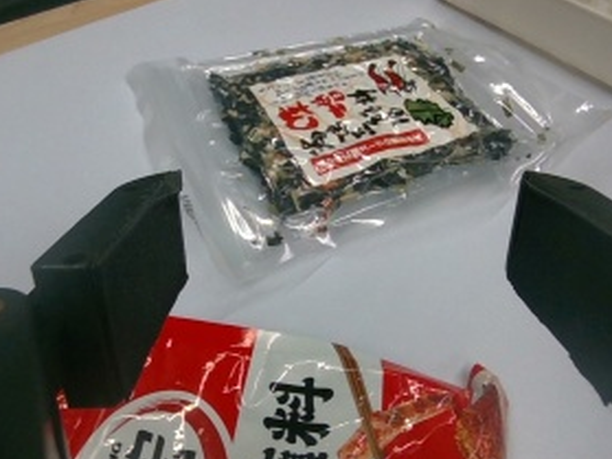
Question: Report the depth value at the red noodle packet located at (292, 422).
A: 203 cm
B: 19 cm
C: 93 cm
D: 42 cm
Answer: B

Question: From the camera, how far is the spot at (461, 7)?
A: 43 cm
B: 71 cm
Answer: A

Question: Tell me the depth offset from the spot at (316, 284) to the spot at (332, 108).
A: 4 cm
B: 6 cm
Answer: B

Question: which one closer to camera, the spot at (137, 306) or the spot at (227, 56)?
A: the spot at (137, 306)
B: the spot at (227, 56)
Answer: A

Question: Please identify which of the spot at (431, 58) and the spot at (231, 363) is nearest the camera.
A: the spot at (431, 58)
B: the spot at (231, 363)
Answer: B

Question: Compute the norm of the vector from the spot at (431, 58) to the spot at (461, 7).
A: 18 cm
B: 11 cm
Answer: B

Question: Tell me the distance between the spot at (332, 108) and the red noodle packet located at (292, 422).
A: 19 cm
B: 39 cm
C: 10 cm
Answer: A

